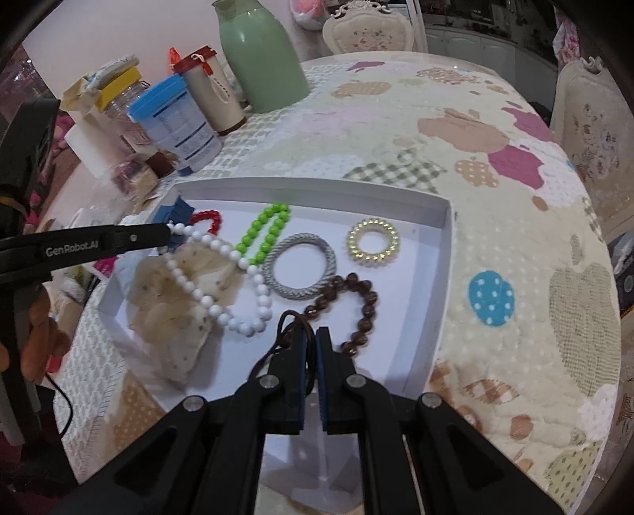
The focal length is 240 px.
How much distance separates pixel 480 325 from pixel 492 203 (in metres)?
0.117

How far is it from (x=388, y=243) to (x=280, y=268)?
88 mm

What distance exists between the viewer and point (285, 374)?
0.084 m

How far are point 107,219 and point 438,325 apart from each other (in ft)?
1.699

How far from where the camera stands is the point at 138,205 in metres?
0.365

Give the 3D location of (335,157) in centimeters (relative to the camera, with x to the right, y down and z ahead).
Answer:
(3.3, -13.0, 25.5)

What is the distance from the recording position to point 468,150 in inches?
7.97

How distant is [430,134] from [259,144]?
0.246m

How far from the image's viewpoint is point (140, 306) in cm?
18.5

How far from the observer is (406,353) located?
13.6cm

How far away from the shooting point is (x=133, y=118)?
258 mm

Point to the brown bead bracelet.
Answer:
(356,305)

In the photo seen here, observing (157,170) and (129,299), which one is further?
(157,170)

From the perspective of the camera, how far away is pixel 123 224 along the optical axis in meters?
0.312

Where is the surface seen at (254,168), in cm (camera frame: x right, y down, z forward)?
(-6.8, -13.5, 29.6)

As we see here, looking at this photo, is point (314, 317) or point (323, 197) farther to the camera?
point (323, 197)

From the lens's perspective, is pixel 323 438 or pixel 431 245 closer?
pixel 323 438

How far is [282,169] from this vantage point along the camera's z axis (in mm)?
274
